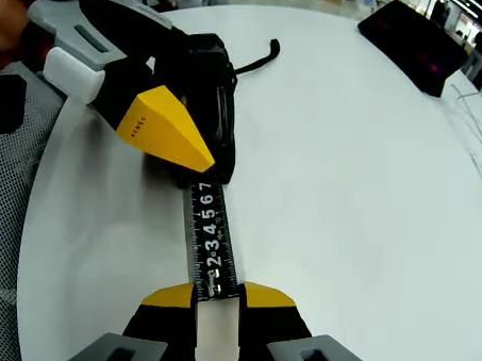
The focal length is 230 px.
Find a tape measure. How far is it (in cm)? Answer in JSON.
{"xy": [214, 278], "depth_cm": 10.7}
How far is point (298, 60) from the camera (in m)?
0.255
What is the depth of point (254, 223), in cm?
14.8
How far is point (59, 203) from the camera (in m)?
0.156
